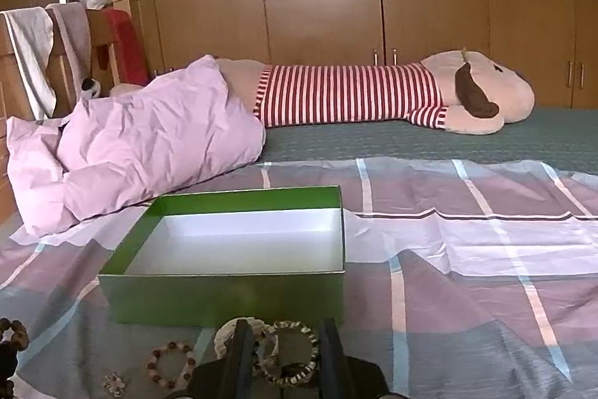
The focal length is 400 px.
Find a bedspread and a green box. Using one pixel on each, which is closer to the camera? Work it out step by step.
Bedspread: pixel (505, 293), depth ~ 41.5 cm
Green box: pixel (203, 257), depth ~ 54.5 cm
Compare the depths: 41.5 < 54.5
Closer to the camera: bedspread
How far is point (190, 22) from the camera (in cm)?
117.9
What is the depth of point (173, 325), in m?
0.429
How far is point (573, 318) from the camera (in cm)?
35.6
